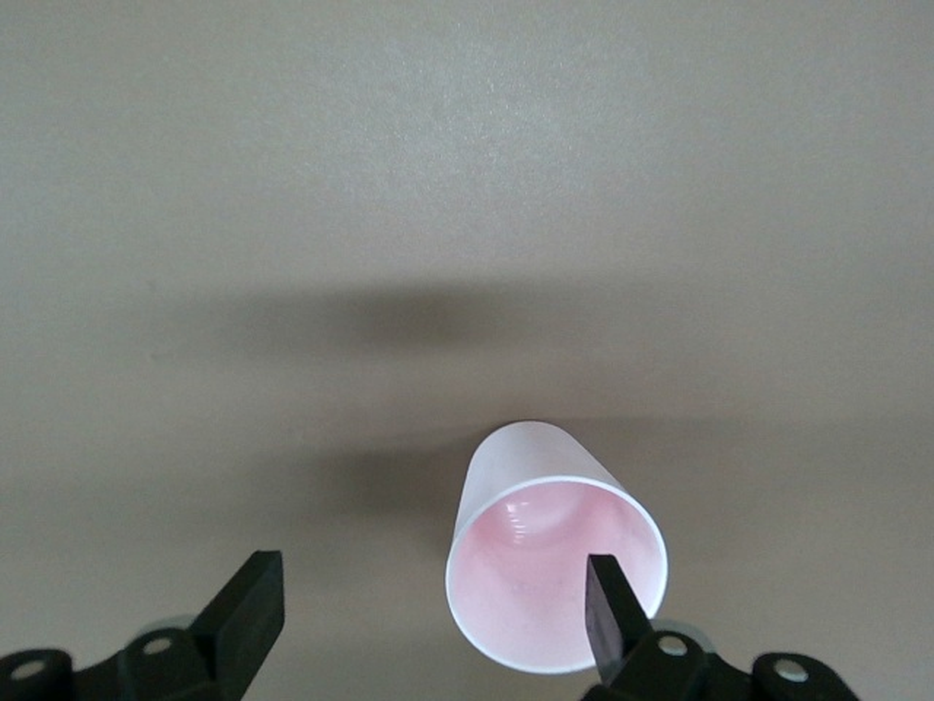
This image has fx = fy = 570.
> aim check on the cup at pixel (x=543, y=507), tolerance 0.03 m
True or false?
false
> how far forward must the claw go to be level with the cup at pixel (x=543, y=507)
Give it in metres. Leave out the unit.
0.097
